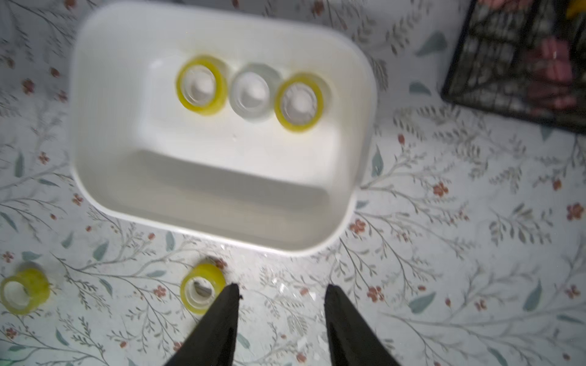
the yellow roll @ (x=206, y=276) left or right of hand ... left
jaw tips to the yellow roll @ (x=206, y=276) forward along the gripper's pointing direction (millimeters) ... 103
